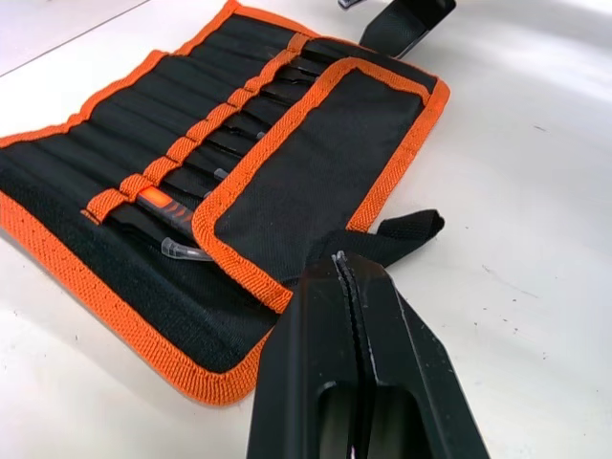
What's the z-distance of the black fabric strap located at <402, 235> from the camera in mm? 155 millimetres.
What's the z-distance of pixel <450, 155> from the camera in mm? 194 millimetres.
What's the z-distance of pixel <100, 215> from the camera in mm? 153 millimetres.
